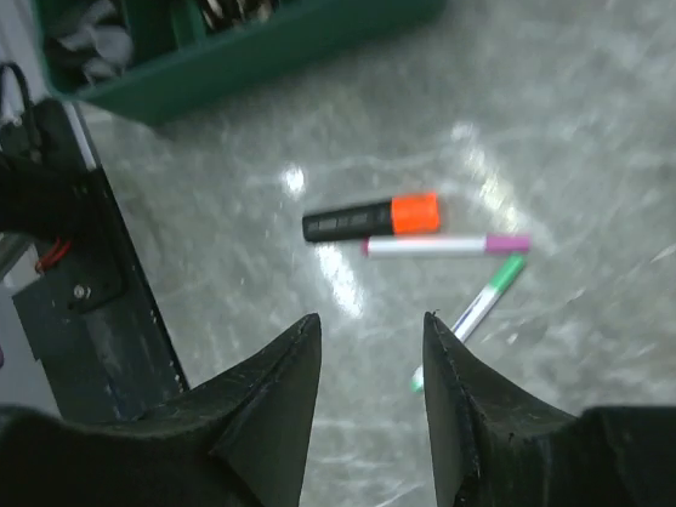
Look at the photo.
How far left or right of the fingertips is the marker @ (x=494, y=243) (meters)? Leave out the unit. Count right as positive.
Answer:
0.082
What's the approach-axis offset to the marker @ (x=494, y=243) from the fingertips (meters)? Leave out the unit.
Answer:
0.154
